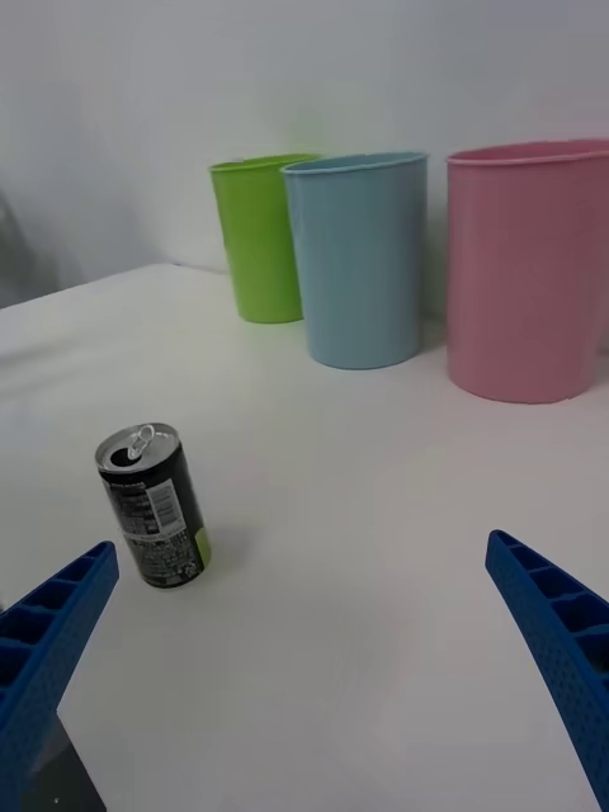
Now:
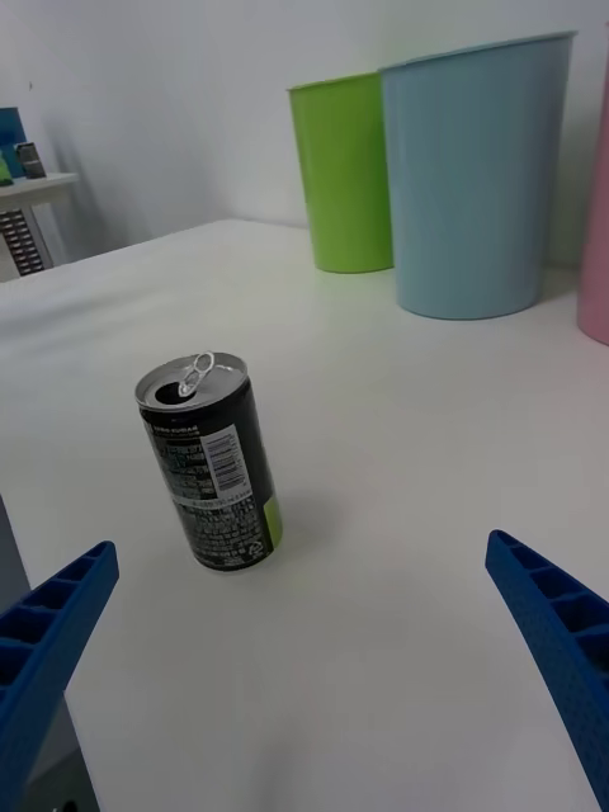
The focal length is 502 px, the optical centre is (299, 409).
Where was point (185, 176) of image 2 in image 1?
[115, 221]
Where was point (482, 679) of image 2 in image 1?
[350, 646]
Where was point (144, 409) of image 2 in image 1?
[102, 471]
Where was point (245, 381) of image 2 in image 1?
[178, 444]
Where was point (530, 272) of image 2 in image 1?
[411, 329]
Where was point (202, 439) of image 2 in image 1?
[147, 491]
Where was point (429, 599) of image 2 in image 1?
[318, 596]
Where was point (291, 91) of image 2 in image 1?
[212, 172]
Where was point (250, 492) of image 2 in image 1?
[184, 527]
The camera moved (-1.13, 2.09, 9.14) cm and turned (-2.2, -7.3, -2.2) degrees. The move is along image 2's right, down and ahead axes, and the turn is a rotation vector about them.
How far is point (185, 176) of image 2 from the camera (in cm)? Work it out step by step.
In image 1: (115, 221)
Lens distortion: small
Without the rotation = (115, 221) rotated by (2.2, 7.3, 2.2) degrees = (190, 200)
Shift in y = 200 − 176 = 24 px
Pixels from centre = 200 − 409 = -209 px
Depth = (focal length × move down − pixels from centre × move ahead) / shift = (502 × 2.09 − (-209) × 9.14) / 24 = (1049.18 − (-1910.26)) / 24 = 2959.44 / 24 = 123.3 cm
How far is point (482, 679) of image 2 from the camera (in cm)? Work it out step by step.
In image 1: (350, 646)
Lens distortion: small
Without the rotation = (350, 646) rotated by (2.2, 7.3, 2.2) degrees = (405, 630)
Shift in x = 405 − 482 = -77 px
Pixels from centre = 405 − 299 = 106 px
Depth = (focal length × move right − pixels from centre × move ahead) / shift = (502 × (-1.13) − 106 × 9.14) / (-77) = (-567.26 − 968.84) / (-77) = -1536.1 / (-77) = 19.9 cm
